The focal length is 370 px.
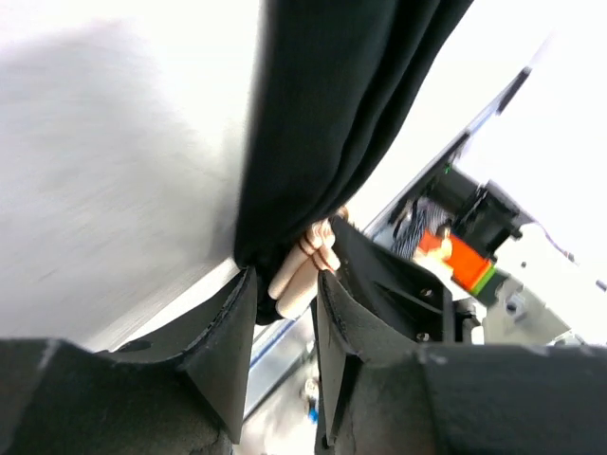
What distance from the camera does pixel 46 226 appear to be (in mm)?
75

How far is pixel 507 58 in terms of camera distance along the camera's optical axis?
0.43m

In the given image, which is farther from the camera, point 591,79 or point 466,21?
point 591,79

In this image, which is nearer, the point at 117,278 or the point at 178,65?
the point at 178,65

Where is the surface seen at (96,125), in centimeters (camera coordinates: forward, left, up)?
(6.9, 3.8, 2.0)

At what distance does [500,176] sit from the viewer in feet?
2.72

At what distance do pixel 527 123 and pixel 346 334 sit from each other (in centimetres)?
80.6

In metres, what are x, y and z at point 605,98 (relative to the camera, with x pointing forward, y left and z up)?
(0.615, -0.507, 0.223)

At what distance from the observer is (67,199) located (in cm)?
7.5

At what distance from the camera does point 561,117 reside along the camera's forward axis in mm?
674

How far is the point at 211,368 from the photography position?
0.236 ft

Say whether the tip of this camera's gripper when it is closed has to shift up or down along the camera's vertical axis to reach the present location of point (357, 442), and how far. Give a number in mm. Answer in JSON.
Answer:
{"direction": "down", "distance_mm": 18}

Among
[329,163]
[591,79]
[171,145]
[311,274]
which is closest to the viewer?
[171,145]

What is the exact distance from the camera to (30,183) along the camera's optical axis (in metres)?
0.07

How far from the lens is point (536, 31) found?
0.47 meters

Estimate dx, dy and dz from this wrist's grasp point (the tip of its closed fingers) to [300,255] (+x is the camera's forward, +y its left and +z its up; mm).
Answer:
(12, -4, 7)

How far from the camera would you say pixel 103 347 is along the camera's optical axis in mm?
127

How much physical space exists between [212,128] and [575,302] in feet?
1.67

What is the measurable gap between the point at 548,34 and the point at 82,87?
2.465 feet

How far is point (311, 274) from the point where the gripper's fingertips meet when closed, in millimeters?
15

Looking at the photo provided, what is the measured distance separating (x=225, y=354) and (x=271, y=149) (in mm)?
66

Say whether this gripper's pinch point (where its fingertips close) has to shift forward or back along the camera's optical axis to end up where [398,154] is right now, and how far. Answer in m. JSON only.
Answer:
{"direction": "forward", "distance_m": 0.152}

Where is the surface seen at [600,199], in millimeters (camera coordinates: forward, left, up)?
(715, -581, 63)

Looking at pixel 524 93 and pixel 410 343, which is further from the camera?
pixel 524 93

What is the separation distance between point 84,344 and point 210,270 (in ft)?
0.18

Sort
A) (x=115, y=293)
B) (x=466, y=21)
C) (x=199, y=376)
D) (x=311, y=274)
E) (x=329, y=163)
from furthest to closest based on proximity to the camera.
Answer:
(x=466, y=21)
(x=311, y=274)
(x=329, y=163)
(x=115, y=293)
(x=199, y=376)

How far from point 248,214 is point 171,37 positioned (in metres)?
0.08
